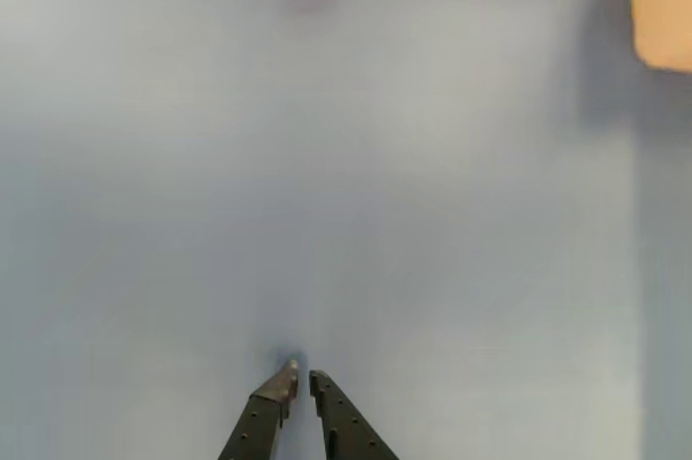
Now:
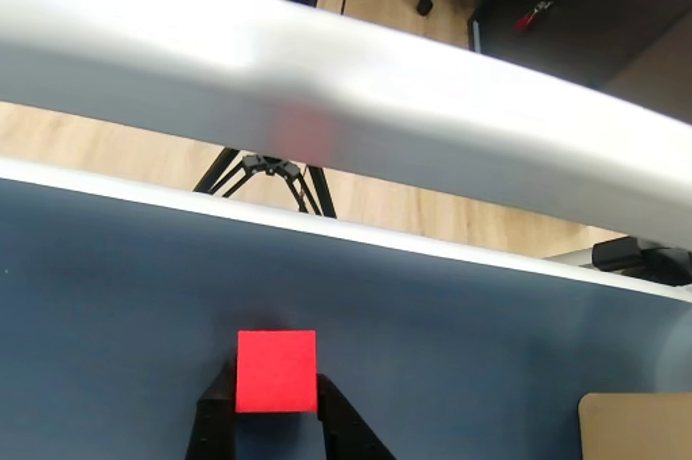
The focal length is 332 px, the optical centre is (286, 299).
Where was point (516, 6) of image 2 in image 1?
out of view
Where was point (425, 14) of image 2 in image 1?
out of view
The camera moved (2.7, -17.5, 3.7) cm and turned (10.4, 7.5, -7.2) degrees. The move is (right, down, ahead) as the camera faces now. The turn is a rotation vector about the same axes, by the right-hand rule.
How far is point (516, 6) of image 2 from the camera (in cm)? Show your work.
Same point in image 1: out of view, so can't triangulate
Depth by eye ≈ 122.2 cm
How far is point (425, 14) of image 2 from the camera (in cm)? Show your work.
Same point in image 1: out of view, so can't triangulate
Depth by eye ≈ 151.0 cm
